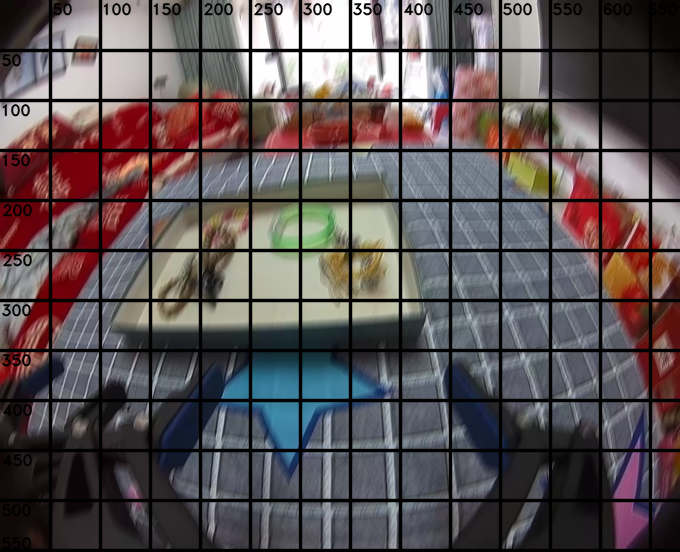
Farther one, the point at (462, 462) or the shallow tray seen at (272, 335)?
the shallow tray seen at (272, 335)
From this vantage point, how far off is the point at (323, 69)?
~321.2 cm
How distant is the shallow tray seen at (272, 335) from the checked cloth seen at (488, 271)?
~20.6 cm
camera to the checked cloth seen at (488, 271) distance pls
~22.3 cm
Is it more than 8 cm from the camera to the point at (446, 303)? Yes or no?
yes
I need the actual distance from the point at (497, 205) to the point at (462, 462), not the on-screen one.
~31.9 cm
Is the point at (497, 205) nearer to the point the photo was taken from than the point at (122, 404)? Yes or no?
no
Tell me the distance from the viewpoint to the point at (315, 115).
~110.2 cm
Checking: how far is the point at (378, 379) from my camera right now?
~17.2 cm
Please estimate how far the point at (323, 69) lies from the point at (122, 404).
~487.1 cm
